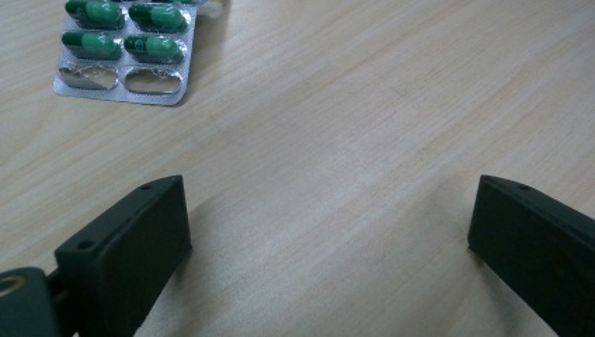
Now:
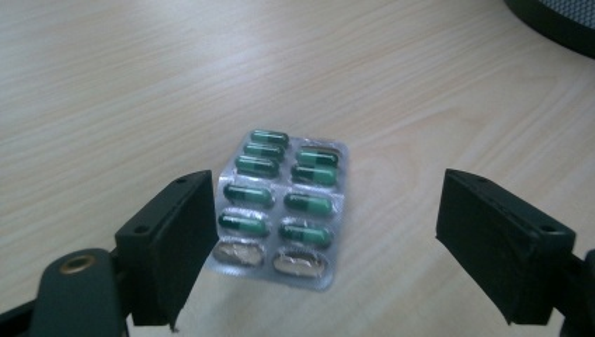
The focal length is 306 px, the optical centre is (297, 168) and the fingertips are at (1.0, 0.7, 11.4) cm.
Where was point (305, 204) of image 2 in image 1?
[147, 12]
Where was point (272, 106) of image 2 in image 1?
out of view
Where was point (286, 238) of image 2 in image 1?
[132, 51]
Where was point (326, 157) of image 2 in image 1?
out of view
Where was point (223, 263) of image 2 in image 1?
[76, 88]
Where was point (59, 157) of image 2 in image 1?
out of view
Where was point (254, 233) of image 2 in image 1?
[104, 54]
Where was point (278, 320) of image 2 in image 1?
[125, 132]
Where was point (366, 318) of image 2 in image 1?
[218, 127]
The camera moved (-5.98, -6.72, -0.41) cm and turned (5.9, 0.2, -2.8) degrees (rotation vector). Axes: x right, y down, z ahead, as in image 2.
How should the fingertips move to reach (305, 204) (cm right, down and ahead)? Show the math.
Match in image 1: (147, 12)
Lens distortion: small
Without the rotation = (147, 12) rotated by (-5.9, -0.2, 2.8) degrees = (159, 43)
Disparity in y = 43 - 204 = -161 px
Pixels from centre = 43 - 168 = -125 px
Depth = (focal length * move down - pixels from centre * move ahead) / disparity = (306 * (-6.72) - (-125) * (-0.41)) / (-161) = (-2056.32 - 51.25) / (-161) = -2107.57 / (-161) = 13.1 cm
Right of the camera = (x - centre x) * depth / focal length = (305 - 297) * 13.1 / 306 = 0.3 cm
Down from the camera = (y - centre y) * depth / focal length = (204 - 168) * 13.1 / 306 = 1.5 cm
Offset = (right, down, depth) - fingertips = (0.3, 1.5, 13.1) - (1.0, 0.7, 11.4) = (-0.7, 0.8, 1.7) cm
Between the fingers? maybe
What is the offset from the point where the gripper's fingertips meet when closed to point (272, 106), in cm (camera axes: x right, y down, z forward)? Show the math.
Match in image 1: out of view, so can't triangulate
Depth ≈ 19.0 cm
Right of the camera = (x - centre x) * depth / focal length = (272 - 297) * 19.0 / 306 = -1.6 cm
Down from the camera = (y - centre y) * depth / focal length = (106 - 168) * 19.0 / 306 = -3.8 cm
Offset = (right, down, depth) - fingertips = (-1.6, -3.8, 19.0) - (1.0, 0.7, 11.4) = (-2.6, -4.5, 7.6) cm
Between the fingers? no
